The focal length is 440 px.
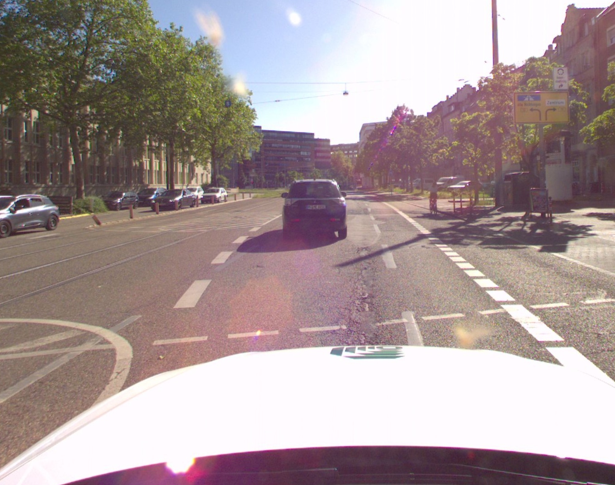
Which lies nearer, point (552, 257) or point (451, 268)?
point (451, 268)

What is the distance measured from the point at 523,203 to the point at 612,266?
1547 cm

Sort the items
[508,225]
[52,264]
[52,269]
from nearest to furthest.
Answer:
[52,269] → [52,264] → [508,225]

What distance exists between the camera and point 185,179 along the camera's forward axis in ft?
259

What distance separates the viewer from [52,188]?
43.7m

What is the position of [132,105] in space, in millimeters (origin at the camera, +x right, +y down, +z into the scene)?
(-11516, -9174, 30274)

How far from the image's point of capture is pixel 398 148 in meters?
45.8

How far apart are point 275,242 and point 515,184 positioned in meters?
15.0

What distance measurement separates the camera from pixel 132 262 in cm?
988

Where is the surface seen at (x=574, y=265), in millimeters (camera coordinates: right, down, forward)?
(4763, 412, 7440)

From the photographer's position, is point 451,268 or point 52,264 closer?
point 451,268

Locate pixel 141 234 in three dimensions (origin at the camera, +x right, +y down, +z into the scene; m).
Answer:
(-5.43, -0.35, 15.72)

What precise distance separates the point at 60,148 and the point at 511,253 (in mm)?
46705

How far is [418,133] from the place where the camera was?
45.8m

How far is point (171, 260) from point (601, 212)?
16.5 metres

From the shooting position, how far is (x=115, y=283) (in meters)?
7.77

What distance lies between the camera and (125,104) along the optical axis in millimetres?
29326

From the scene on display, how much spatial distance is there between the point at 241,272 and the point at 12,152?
39.5m

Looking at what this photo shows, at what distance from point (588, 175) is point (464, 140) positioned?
26.4m

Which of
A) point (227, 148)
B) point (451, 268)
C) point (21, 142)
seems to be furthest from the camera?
point (227, 148)

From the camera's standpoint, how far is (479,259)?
8.35 metres

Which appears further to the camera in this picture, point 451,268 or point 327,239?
point 327,239

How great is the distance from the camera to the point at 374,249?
33.2 ft
